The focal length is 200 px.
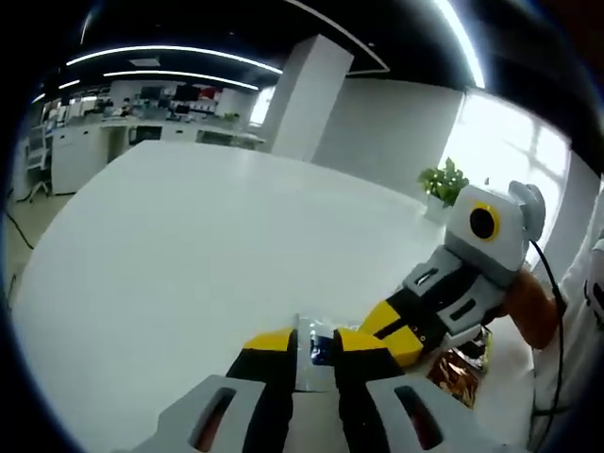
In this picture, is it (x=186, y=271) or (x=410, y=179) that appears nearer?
(x=186, y=271)

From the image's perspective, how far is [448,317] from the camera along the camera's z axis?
0.097 meters

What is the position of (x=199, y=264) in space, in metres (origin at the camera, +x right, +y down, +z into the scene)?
(-0.086, 0.021, 0.136)

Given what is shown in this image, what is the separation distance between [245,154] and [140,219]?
0.579 metres

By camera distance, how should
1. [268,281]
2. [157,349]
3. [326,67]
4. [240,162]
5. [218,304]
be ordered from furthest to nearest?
1. [326,67]
2. [240,162]
3. [268,281]
4. [218,304]
5. [157,349]

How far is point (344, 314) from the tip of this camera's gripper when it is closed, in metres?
0.038

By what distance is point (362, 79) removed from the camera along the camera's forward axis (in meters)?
2.553

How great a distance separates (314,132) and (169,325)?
294.0 cm

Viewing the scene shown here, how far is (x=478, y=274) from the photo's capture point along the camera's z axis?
0.118 metres

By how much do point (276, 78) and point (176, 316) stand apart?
17.265ft

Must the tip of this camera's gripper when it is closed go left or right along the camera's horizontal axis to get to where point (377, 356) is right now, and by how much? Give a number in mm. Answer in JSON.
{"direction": "right", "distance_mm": 33}

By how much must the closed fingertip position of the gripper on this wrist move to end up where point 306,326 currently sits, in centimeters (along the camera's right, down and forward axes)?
(-0.1, 0.8, 0.0)

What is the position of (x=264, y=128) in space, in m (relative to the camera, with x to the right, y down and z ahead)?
(-0.679, -1.583, 2.552)

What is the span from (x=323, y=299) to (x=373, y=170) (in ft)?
9.408

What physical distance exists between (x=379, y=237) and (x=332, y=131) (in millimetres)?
3391

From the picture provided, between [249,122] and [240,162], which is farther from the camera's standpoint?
[249,122]

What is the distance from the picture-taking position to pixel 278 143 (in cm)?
242.9

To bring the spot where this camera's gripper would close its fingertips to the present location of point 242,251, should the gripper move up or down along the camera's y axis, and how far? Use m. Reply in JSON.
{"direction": "up", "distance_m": 0.038}

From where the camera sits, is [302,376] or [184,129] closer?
[302,376]

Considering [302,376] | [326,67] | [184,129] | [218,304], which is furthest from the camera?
[326,67]

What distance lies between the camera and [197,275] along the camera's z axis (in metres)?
0.126

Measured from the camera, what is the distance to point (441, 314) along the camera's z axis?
102 millimetres

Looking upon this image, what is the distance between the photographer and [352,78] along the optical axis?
2690mm

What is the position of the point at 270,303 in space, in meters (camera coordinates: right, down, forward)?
(-0.028, 0.045, 0.131)

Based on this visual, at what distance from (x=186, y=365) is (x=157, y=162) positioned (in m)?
0.399

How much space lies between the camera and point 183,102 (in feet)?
10.163

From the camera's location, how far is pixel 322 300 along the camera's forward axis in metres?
0.153
